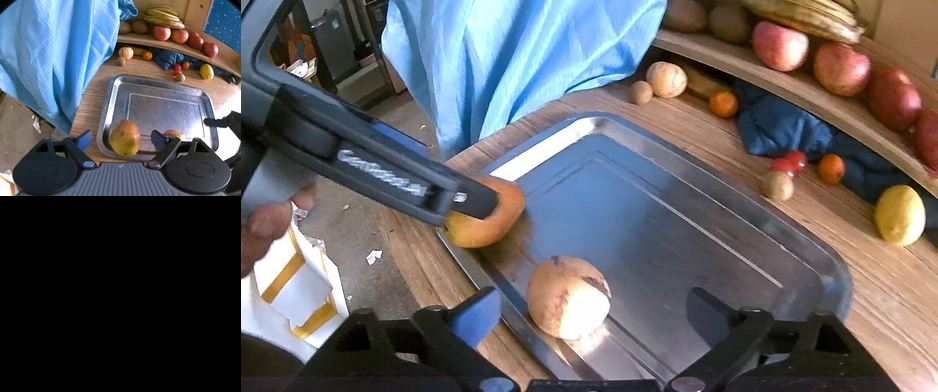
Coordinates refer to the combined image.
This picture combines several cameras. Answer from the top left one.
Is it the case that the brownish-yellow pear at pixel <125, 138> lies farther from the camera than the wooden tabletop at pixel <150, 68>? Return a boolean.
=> false
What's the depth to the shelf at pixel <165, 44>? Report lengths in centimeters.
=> approx. 30.8 cm
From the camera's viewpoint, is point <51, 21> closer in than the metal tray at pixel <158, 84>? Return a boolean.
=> true
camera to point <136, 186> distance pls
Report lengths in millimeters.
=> approx. 43 mm
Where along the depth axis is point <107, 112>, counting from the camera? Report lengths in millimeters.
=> approx. 224 mm
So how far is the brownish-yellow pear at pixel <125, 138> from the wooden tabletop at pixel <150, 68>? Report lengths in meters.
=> approx. 0.256 m
